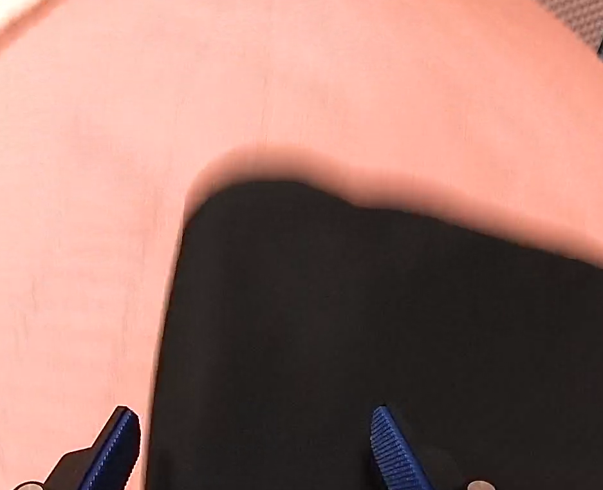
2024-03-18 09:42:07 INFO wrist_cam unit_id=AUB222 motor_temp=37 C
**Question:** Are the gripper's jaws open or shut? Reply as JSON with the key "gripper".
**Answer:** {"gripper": "open"}

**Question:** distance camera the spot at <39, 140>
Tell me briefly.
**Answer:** I'd say 28.9 cm.

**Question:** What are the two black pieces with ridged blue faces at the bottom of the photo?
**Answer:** They are the fingers of the gripper.

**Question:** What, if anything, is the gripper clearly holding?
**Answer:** Nothing that can be clearly seen

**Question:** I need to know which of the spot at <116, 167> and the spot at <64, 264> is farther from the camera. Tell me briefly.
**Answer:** Farther: the spot at <116, 167>

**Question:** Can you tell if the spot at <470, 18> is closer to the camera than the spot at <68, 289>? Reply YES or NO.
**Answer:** NO.

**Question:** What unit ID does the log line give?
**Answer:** AUB222

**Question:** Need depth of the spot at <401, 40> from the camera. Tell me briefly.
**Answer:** Its depth is about 43.9 cm.

